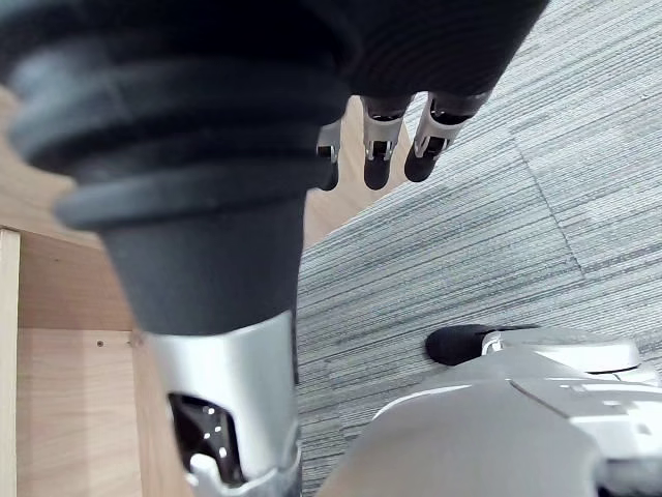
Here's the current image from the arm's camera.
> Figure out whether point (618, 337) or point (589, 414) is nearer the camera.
point (589, 414)
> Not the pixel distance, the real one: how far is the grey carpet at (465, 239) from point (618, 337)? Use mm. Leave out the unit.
263
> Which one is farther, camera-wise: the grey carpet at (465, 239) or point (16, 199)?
grey carpet at (465, 239)
